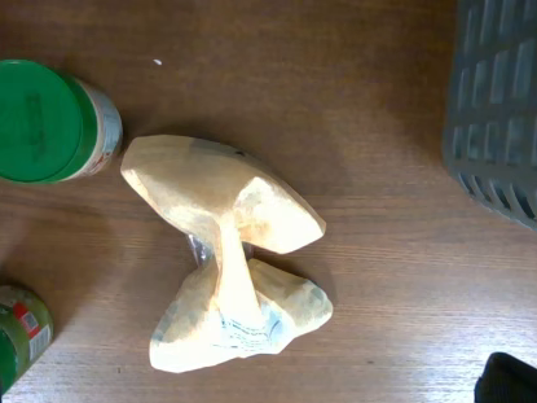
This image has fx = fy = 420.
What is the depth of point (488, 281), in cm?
34.5
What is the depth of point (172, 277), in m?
0.332
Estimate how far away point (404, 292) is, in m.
0.344
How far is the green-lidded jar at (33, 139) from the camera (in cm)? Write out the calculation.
Physical size ≈ 6.5 cm
Edges: (16, 182), (60, 72)
Size in the image = sqrt((60 - 16)^2 + (182 - 72)^2) = 118 px
Distance from the camera = focal length * physical size / size in the image = 420 * 6.5 / 118 = 23.1 cm
